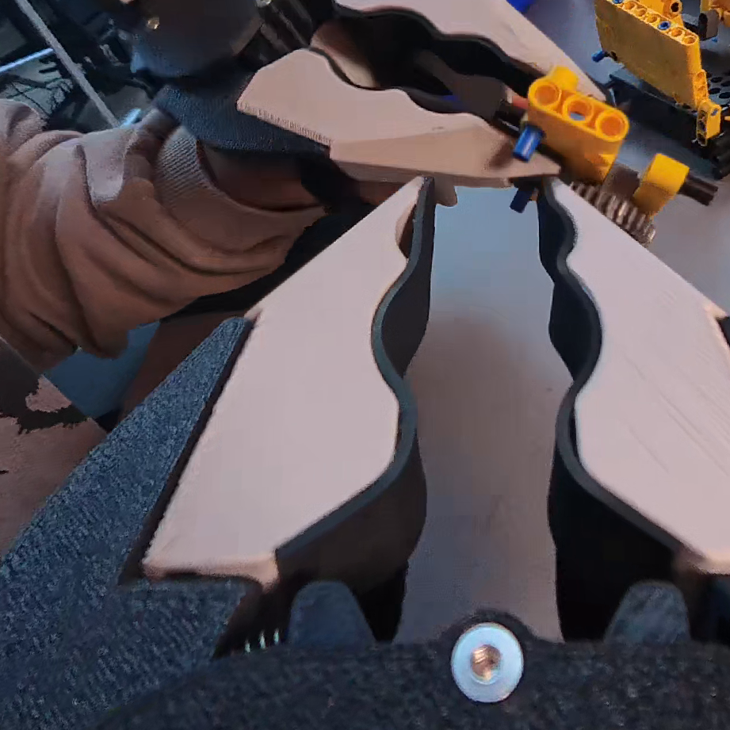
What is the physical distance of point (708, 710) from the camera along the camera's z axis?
0.050 m

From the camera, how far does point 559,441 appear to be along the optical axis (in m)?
0.075

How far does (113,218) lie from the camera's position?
334 millimetres

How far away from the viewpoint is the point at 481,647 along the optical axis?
0.059 meters

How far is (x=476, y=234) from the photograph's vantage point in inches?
12.85

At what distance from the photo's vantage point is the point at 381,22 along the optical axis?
7.03 inches

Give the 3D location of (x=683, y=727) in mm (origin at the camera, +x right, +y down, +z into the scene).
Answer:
(25, 27, 50)

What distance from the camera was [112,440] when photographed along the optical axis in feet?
0.281

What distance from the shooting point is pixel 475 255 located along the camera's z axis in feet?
1.035

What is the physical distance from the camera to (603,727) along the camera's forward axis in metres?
0.051
